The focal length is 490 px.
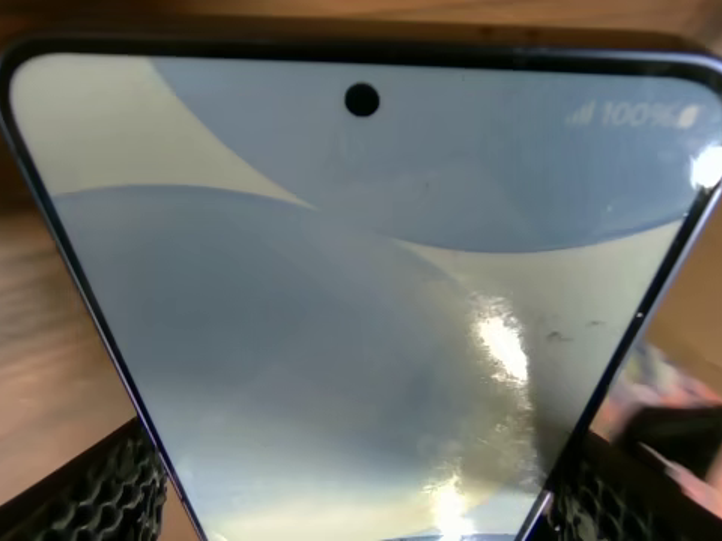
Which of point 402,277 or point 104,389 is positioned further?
point 104,389

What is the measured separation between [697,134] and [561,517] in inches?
2.80

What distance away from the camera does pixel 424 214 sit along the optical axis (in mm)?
61

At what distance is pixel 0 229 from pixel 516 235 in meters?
0.09

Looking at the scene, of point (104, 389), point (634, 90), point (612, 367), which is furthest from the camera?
point (104, 389)

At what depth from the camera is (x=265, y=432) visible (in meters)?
0.09

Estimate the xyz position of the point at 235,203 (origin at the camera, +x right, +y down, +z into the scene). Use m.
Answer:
(-0.016, -0.008, 0.061)

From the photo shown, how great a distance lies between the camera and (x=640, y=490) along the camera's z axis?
70mm

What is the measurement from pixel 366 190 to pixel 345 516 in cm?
7.2

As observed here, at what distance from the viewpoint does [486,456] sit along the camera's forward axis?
0.283 ft

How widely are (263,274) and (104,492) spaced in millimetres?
47

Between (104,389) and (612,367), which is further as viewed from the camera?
(104,389)

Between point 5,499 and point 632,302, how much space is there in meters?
0.17

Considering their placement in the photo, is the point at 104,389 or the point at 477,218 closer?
the point at 477,218

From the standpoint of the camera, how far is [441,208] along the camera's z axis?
0.06 metres

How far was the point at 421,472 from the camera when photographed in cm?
9.0

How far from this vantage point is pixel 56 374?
12.2 centimetres

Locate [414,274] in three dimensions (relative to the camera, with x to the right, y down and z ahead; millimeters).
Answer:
(7, 1, 66)

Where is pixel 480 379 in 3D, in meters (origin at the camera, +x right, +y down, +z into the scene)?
(0.019, 0.017, 0.076)

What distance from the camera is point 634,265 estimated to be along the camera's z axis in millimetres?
63

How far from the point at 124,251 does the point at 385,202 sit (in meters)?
0.04

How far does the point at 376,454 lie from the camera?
87 mm

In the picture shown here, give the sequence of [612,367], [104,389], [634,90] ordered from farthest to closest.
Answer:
[104,389] → [612,367] → [634,90]
